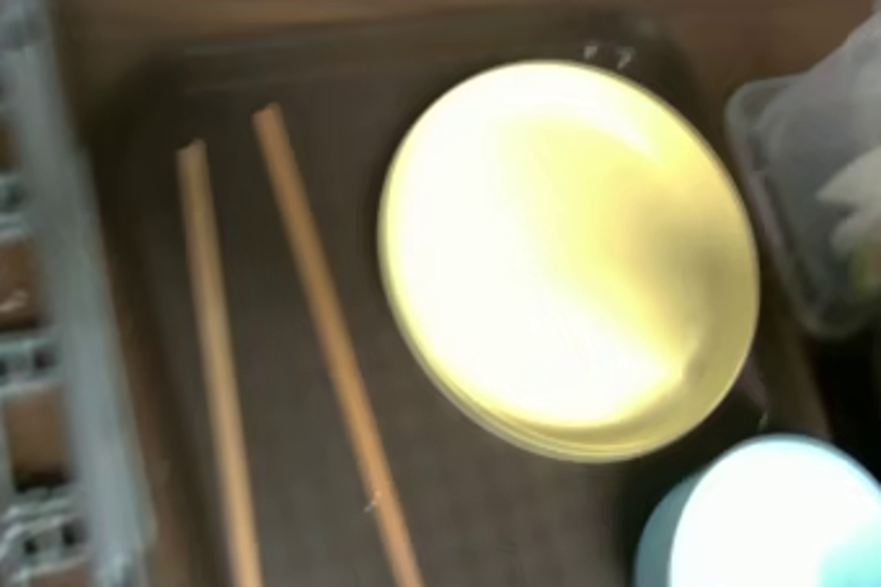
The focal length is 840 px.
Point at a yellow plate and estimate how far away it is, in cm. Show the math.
Position in the image: (567, 239)
Endpoints: (424, 115), (714, 406)
Apparent size = √((714 - 424)² + (406 - 115)²) = 411 px
True size ≈ 18.5 cm
Depth = focal length · true size / apparent size = 840 · 18.5 / 411 = 37.8 cm
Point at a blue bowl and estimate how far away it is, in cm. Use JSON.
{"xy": [778, 536], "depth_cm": 38.4}
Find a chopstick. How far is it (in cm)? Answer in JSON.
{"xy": [267, 122], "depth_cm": 37.0}
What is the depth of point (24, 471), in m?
0.311
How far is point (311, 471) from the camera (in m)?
0.343
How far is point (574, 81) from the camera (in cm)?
40.0
